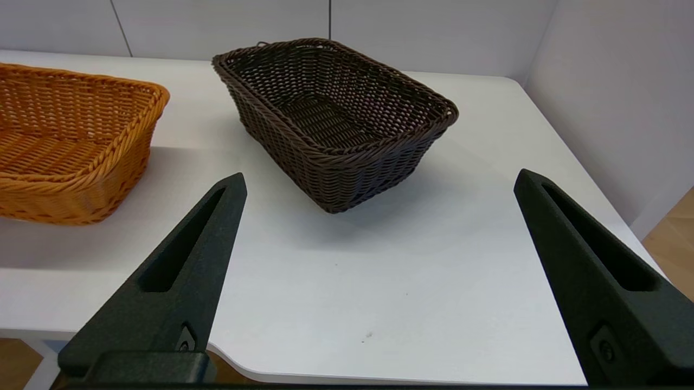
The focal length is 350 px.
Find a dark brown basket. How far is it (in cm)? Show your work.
Pixel: (345, 121)
Opposite edges: (272, 158), (366, 56)
Size in the image = sqrt((366 - 272)^2 + (158 - 56)^2) = 139 px
Real size ≈ 19.0 cm
Depth = focal length * real size / size in the image = 350 * 19.0 / 139 = 47.8 cm
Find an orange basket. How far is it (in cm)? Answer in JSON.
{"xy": [78, 117], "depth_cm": 45.7}
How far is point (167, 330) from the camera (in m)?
0.070
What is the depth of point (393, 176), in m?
0.408
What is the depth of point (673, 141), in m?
0.392
